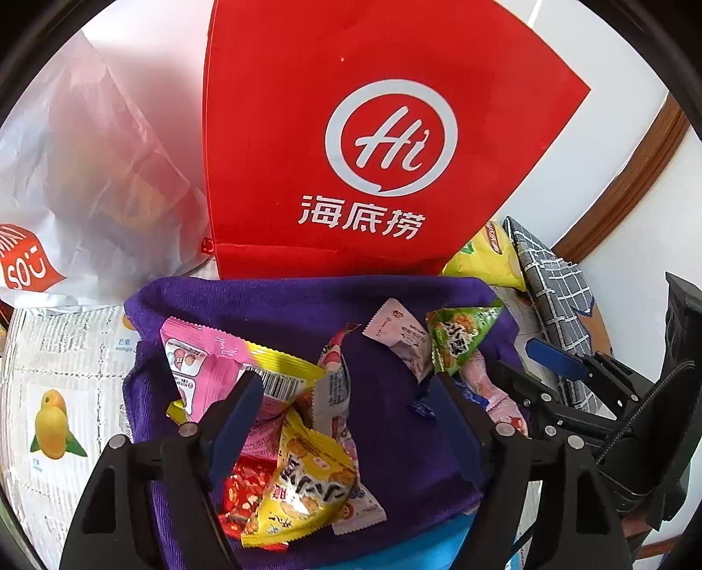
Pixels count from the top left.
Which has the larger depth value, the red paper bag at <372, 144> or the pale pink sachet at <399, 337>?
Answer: The pale pink sachet is deeper.
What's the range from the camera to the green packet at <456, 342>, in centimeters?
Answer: About 20.9 cm from the camera.
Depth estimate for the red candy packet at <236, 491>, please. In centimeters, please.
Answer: That's 12.5 cm.
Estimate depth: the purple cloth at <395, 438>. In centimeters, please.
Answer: The depth is 19.5 cm.
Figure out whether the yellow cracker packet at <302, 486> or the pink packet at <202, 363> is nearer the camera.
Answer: Should be the yellow cracker packet.
